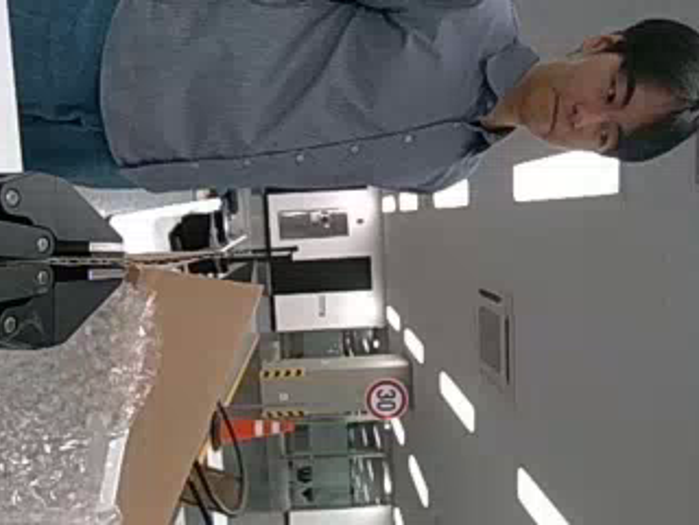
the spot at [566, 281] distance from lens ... 3.08 metres
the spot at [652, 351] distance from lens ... 2.37 metres
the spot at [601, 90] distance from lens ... 0.68 metres
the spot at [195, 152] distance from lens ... 0.71 metres
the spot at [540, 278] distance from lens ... 3.41 metres
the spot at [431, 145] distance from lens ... 0.78 metres
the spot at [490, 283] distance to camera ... 4.33 metres
